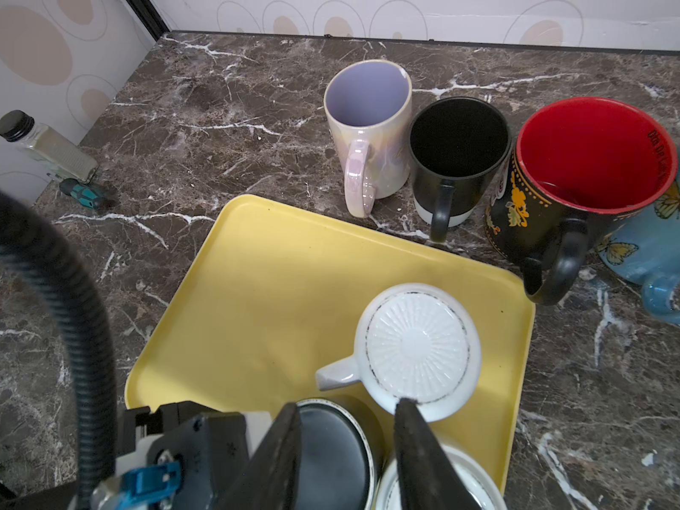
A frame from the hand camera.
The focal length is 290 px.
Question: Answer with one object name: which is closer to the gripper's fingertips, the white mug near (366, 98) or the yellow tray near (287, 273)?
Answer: the yellow tray

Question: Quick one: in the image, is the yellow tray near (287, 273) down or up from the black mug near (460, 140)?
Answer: down

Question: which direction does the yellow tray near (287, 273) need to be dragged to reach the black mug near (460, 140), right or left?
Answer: right

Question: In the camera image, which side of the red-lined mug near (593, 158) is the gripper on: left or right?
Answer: left

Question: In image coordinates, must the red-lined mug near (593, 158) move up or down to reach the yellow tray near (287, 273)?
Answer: down

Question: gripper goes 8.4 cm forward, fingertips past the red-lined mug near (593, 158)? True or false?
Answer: false

